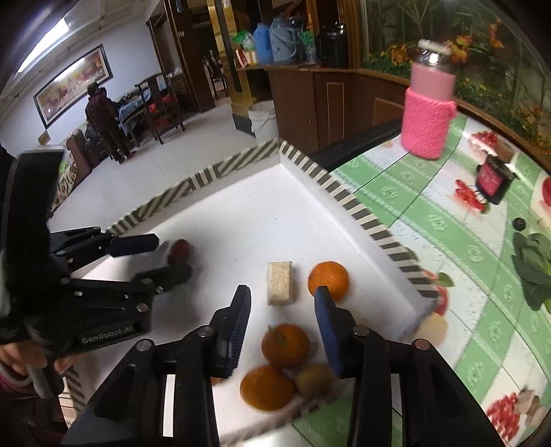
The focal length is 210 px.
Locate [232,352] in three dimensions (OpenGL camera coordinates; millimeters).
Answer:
(-19, -45, -71)

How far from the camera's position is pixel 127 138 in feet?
8.16

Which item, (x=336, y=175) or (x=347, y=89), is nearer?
(x=336, y=175)

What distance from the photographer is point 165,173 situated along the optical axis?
1.83m

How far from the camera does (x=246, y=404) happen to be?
11.4 cm

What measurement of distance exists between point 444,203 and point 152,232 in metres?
0.35

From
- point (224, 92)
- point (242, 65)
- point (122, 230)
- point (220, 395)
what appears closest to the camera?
point (220, 395)

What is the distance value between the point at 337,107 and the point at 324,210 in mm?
1238

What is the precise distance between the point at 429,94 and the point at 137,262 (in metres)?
0.42

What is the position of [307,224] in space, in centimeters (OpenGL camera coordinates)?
(2.4, 1.2, -19.8)

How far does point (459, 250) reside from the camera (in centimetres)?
16.5

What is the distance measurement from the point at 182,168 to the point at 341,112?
149.5cm

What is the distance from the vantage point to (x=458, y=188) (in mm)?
217

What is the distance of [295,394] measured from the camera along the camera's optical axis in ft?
0.36

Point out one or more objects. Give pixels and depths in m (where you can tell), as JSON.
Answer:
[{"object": "orange", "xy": [328, 280]}, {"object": "brownish kiwi-like fruit", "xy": [313, 380], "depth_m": 0.107}, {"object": "pink label", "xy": [492, 178]}, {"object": "pink knitted sleeve", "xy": [428, 120], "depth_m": 0.209}, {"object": "green-and-white fruit-print tablecloth", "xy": [447, 241], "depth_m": 0.174}, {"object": "pale beige block", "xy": [280, 282], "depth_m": 0.146}]

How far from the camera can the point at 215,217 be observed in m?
0.21

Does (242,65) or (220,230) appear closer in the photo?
(220,230)

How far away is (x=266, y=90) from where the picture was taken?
1.63 m
